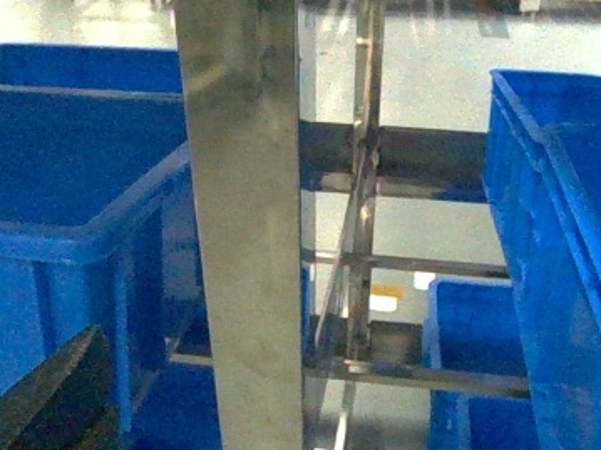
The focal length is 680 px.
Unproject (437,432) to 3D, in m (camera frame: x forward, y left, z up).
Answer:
(1.055, -0.212, -0.320)

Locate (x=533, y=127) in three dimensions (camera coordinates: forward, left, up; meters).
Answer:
(0.602, -0.211, 0.088)

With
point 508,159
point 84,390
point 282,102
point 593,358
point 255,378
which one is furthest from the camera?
point 508,159

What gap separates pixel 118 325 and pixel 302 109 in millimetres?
254

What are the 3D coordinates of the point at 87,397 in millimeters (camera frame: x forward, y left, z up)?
(93, 28, -23)

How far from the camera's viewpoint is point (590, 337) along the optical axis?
373 mm

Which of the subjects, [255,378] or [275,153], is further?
[255,378]

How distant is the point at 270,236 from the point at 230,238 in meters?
0.01

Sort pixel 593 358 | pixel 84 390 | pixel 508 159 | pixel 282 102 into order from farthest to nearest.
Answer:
pixel 508 159, pixel 593 358, pixel 282 102, pixel 84 390

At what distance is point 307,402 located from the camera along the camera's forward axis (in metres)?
0.30

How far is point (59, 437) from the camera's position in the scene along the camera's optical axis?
8.5 cm

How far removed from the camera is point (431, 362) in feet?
3.44

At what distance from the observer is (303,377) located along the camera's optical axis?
0.28 meters

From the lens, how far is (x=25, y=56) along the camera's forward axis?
1.09 m

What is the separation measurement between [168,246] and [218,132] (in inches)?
11.12

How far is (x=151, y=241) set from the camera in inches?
18.01

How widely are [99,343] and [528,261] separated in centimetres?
52.9

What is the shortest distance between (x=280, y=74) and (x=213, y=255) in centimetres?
7.6

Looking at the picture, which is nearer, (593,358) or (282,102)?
(282,102)

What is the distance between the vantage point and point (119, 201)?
1.363 feet

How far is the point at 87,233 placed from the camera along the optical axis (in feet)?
1.22

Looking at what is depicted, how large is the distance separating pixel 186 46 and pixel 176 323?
0.36 m
